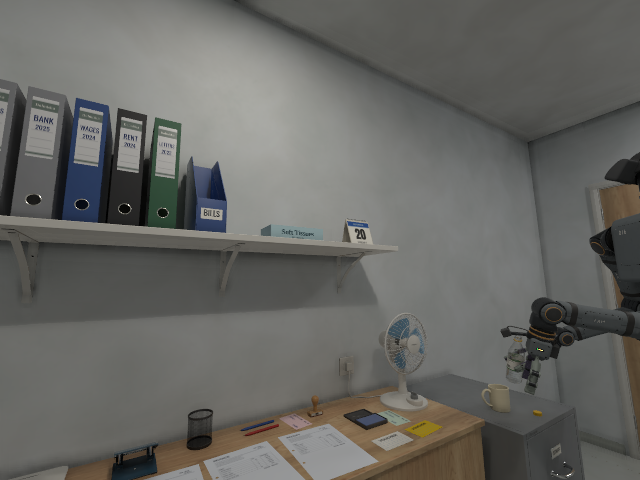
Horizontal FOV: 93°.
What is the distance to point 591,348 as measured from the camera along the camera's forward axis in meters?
2.419

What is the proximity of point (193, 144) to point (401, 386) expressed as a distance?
1384 millimetres

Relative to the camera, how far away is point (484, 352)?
2.099 meters

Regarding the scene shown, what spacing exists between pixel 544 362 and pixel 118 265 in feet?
10.181

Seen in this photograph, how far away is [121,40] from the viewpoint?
3.779 ft

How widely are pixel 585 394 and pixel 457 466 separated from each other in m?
2.162

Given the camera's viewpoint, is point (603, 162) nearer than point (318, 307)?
No

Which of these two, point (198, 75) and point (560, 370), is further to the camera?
point (560, 370)

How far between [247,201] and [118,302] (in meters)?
0.610

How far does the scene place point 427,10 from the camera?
1.499m

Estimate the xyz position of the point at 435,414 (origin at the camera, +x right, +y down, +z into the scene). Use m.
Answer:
(0.474, 0.716, 1.241)

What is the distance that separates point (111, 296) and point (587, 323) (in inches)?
57.52

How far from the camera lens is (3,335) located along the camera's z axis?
0.880 m

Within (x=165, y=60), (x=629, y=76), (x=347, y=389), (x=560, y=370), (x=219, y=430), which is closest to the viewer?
(x=219, y=430)

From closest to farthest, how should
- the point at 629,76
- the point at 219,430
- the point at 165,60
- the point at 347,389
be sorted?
the point at 219,430 → the point at 165,60 → the point at 347,389 → the point at 629,76

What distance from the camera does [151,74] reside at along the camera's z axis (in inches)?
46.94

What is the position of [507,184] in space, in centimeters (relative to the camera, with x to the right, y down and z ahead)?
(161.0, -47.7, 259.8)

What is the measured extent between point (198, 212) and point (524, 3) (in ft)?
5.951

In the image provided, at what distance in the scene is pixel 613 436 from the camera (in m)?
2.278

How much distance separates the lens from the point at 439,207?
205.3 cm

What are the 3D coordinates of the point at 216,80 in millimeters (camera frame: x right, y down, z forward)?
(-456, -702, 1332)

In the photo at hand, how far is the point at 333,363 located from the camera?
1451mm

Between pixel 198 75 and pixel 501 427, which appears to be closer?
pixel 501 427
